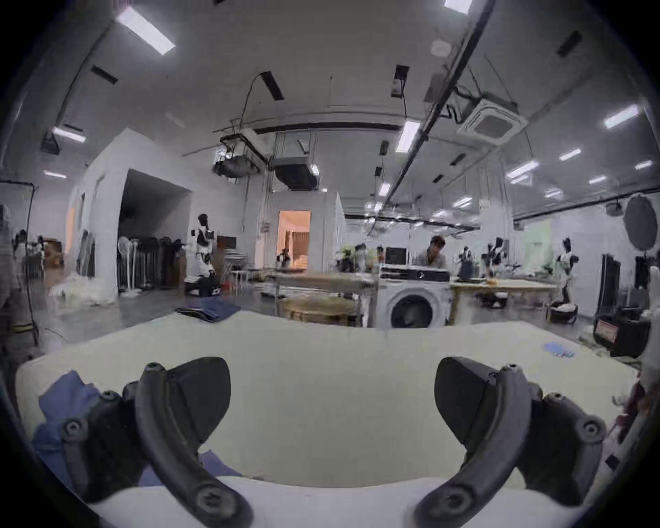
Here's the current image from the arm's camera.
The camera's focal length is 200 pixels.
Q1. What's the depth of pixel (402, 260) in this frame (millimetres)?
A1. 7836 mm.

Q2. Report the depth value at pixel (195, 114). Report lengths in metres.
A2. 3.653 m.

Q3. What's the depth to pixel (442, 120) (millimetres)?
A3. 4065 mm.

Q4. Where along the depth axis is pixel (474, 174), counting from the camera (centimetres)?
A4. 547.7 cm.

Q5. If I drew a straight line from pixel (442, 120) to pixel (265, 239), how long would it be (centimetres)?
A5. 685.0 cm.

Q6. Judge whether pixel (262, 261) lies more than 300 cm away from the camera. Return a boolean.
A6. True

